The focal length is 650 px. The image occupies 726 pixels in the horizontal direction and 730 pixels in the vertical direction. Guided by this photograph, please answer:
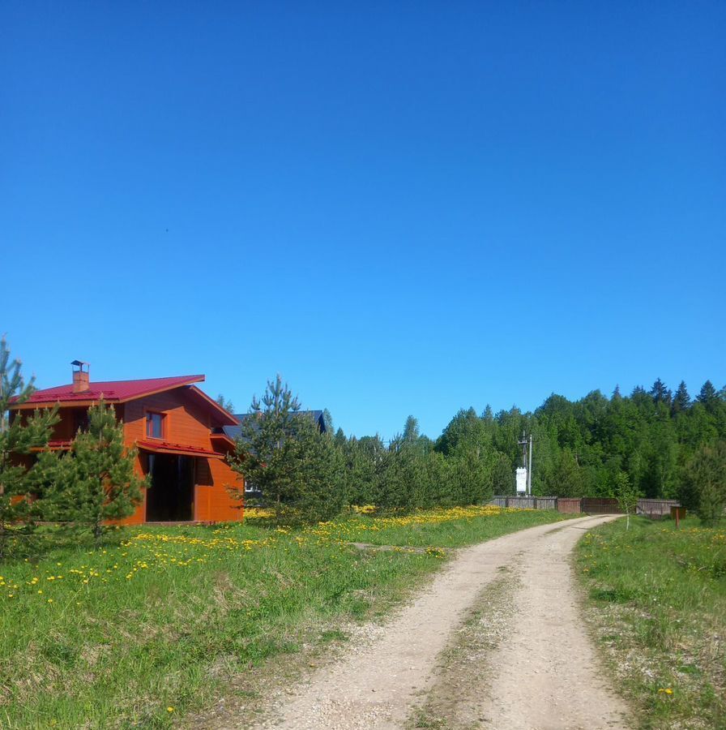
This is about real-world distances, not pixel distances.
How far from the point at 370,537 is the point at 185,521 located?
12352 millimetres

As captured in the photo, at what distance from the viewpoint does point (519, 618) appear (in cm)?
962

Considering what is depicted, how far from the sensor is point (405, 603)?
35.3 feet

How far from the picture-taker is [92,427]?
16.4 m

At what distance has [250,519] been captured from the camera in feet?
88.2

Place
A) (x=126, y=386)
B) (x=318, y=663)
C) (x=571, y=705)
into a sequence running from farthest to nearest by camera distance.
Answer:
(x=126, y=386), (x=318, y=663), (x=571, y=705)

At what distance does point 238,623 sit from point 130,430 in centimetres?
1789

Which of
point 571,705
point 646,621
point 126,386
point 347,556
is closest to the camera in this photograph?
point 571,705

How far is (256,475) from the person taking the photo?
22.8 metres

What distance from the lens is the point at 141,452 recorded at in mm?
26359

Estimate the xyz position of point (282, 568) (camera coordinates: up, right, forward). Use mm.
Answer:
(-3971, -1577, 12695)

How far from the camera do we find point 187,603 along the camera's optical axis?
968 centimetres

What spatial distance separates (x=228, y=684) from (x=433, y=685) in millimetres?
2085

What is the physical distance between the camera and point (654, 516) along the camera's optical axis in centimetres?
5472

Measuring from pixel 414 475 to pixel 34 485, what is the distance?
77.7 feet

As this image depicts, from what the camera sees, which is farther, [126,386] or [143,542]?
[126,386]

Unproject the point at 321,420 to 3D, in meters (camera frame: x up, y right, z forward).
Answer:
(-4.27, -3.21, 49.97)

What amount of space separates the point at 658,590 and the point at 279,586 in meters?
6.52

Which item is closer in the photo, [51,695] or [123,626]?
[51,695]

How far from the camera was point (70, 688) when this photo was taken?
6.77 m

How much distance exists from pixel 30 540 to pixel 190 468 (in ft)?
57.4

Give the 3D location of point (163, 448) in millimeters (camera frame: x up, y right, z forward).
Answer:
(-3285, -7824, 25422)

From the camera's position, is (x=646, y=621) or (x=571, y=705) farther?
(x=646, y=621)
